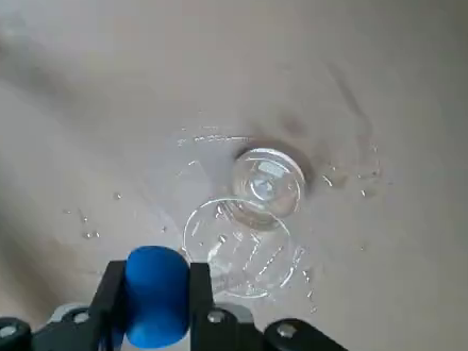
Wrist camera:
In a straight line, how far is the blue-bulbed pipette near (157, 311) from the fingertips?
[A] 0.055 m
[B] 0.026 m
[B] 0.026 m
